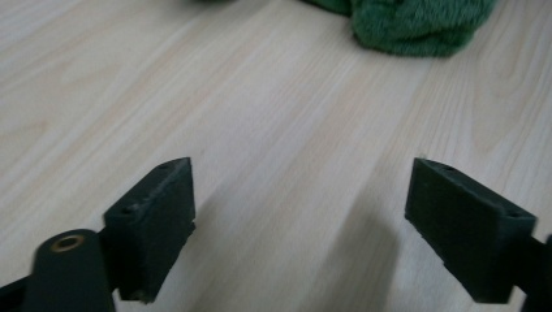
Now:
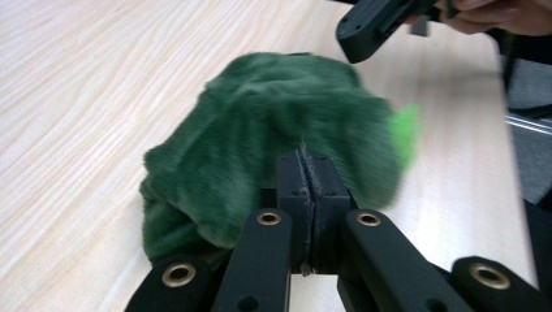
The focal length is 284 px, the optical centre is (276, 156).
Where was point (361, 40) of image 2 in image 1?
out of view
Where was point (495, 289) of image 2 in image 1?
on the gripper
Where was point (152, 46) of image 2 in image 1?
out of view
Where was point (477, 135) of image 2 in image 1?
out of view
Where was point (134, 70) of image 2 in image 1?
out of view
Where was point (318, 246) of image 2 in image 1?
moved
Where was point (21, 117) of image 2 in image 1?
out of view
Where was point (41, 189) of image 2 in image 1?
out of view
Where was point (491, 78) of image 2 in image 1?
out of view
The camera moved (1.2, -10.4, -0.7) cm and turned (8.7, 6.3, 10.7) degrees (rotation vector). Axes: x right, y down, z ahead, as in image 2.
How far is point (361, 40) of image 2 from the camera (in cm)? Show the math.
In image 1: out of view, so can't triangulate
Depth ≈ 16.1 cm
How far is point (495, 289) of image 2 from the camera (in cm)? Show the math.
In image 1: it moves with the camera, so can't triangulate
Depth ≈ 5.2 cm
